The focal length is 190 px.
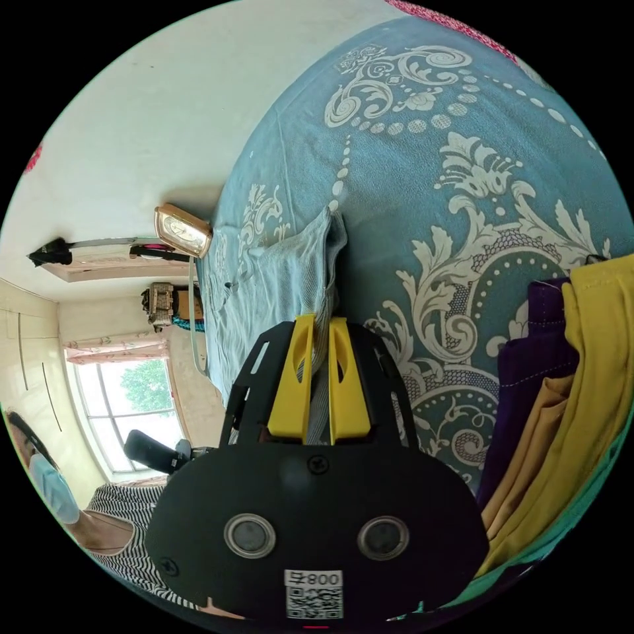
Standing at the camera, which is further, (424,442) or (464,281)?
(424,442)

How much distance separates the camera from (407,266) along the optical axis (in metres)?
0.147

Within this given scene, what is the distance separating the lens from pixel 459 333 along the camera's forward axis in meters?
0.119

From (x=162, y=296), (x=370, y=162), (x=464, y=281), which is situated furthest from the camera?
(x=162, y=296)

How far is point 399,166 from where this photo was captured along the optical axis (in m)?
0.135

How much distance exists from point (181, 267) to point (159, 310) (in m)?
0.700

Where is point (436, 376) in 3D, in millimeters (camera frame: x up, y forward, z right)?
(-46, 135, 100)

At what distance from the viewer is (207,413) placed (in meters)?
3.134

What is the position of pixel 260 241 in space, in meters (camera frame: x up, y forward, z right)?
(0.189, 0.395, -0.137)

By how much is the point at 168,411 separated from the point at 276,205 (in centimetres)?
432.2

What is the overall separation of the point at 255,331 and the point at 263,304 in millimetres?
78

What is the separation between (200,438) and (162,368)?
1649mm

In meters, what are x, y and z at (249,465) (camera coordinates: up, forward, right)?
(-0.043, 0.043, -0.021)

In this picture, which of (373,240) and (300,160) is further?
(300,160)

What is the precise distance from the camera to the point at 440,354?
0.432ft

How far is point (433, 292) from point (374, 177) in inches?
5.49

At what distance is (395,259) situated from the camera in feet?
0.512

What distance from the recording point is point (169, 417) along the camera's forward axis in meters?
2.734

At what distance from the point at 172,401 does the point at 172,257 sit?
317.3cm

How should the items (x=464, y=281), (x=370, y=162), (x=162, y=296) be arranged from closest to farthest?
(x=464, y=281), (x=370, y=162), (x=162, y=296)

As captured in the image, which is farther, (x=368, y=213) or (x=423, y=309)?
(x=368, y=213)

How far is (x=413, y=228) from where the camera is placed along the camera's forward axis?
13.8 centimetres

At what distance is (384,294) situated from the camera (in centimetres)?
16.9
